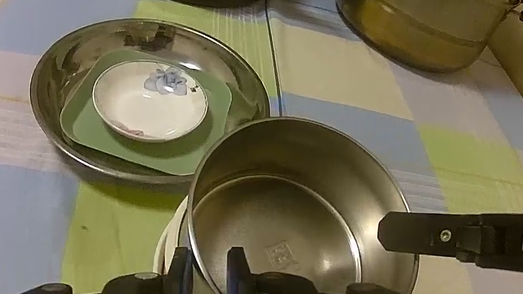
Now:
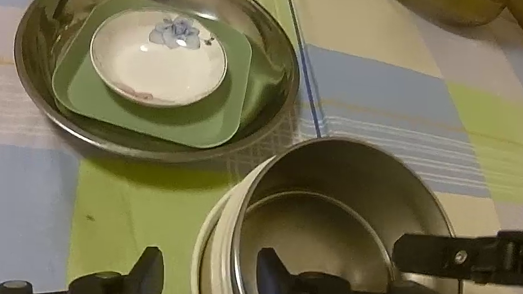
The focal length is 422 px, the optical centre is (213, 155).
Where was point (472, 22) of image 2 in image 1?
[449, 68]
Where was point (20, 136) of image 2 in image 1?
[31, 160]
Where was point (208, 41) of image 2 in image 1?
[193, 89]
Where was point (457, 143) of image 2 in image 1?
[423, 178]
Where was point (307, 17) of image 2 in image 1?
[287, 68]
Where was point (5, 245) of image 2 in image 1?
[13, 245]
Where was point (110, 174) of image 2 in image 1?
[104, 194]
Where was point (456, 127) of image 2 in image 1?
[423, 164]
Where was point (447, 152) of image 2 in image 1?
[412, 186]
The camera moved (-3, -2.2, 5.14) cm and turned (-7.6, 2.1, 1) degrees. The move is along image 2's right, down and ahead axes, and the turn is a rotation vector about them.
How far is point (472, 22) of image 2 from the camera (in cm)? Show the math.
Same point in image 1: (449, 68)
Lens distortion: too large to triangulate
Depth: about 46.1 cm
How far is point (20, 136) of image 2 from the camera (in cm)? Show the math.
Same point in image 1: (31, 160)
Lens distortion: too large to triangulate
Depth: about 26.3 cm
